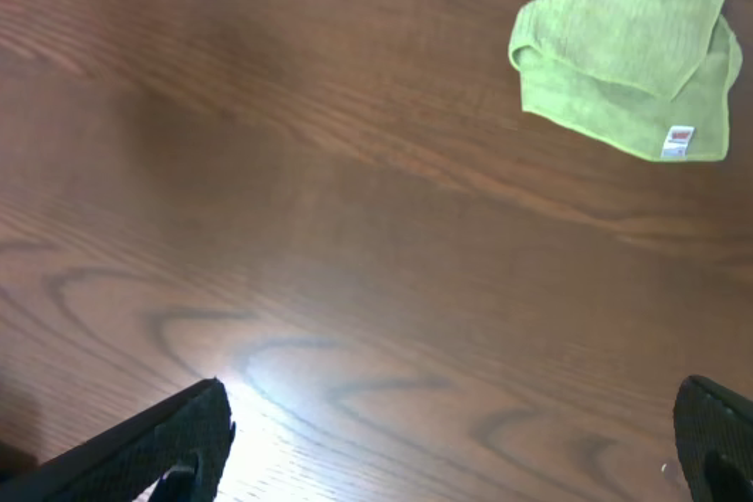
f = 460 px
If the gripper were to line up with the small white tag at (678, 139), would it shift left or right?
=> right
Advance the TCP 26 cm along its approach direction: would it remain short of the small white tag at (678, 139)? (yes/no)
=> yes
